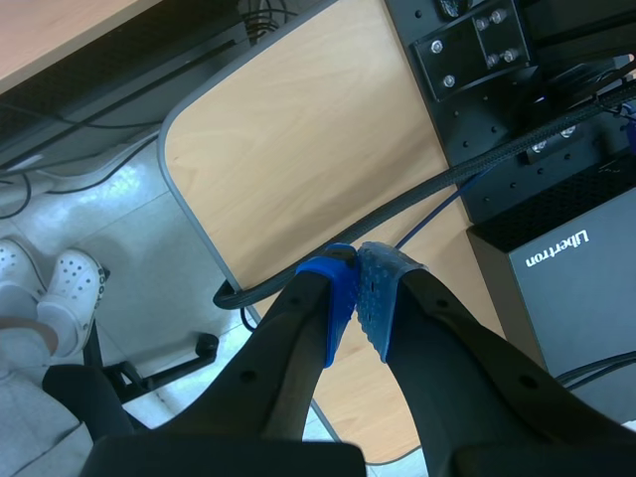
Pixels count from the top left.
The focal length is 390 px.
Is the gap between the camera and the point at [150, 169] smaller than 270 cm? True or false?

true

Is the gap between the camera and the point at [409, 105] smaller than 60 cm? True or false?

true

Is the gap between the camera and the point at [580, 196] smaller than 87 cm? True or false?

true

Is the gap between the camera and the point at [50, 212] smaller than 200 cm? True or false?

true

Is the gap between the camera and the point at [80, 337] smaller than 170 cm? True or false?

true

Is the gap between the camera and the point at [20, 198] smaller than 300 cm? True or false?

true

